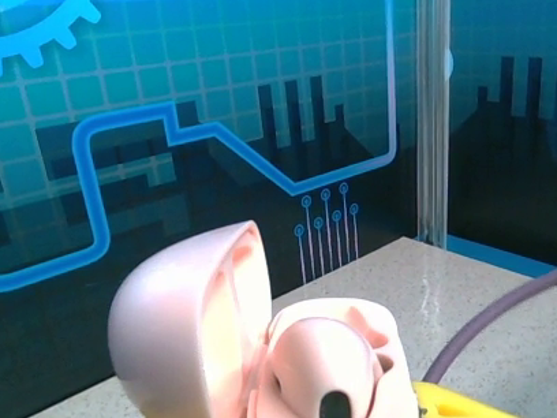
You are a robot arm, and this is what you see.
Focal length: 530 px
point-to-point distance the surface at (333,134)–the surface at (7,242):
43.6 cm
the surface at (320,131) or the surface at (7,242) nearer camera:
the surface at (7,242)
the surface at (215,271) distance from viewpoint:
6.5 cm
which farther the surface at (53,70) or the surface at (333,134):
the surface at (333,134)
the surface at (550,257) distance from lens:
77.4 cm
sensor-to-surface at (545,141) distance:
73.3 cm
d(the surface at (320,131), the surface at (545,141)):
32.6 cm
